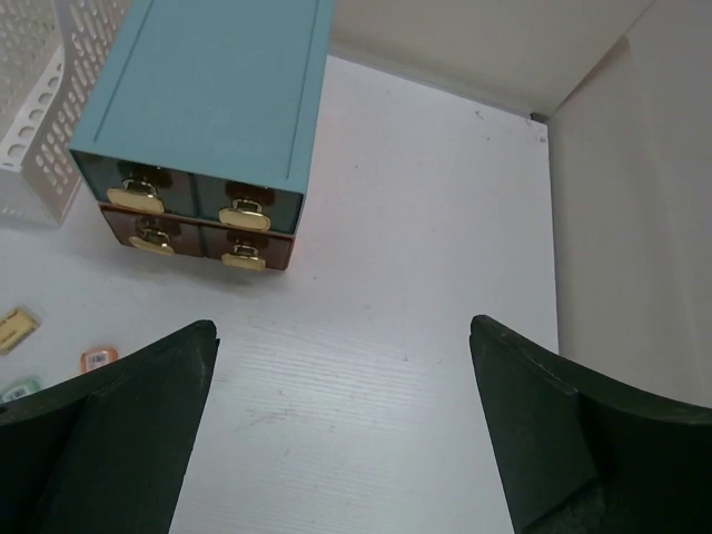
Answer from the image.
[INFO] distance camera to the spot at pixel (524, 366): 3.9 inches.
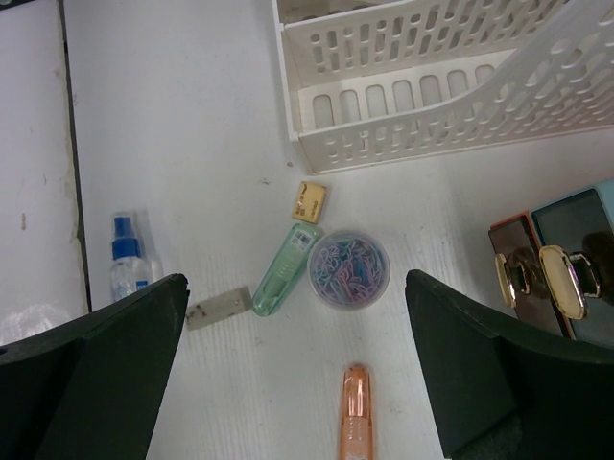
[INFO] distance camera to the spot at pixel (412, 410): 11.8 inches.
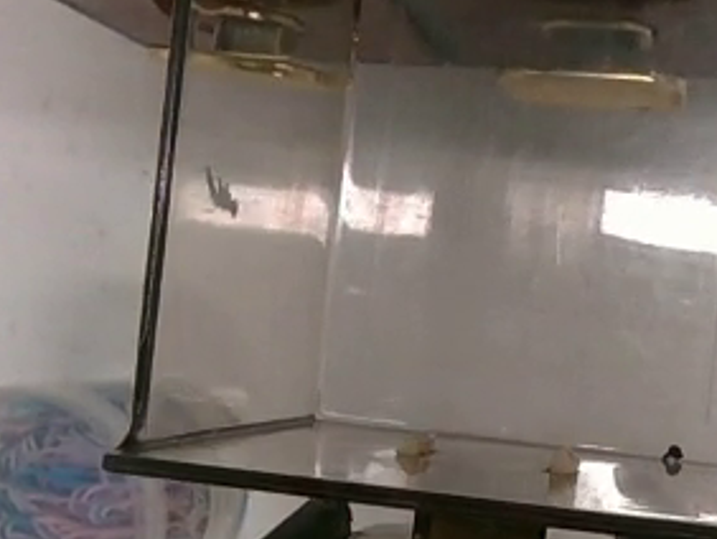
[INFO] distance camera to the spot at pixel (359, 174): 10.5 inches.
